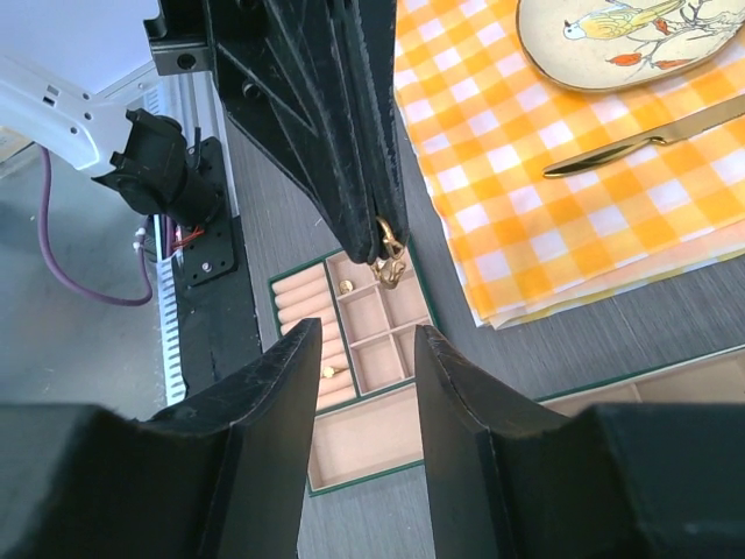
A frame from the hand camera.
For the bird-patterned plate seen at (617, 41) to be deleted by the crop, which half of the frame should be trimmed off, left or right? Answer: right
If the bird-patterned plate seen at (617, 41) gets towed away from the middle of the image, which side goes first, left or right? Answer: right
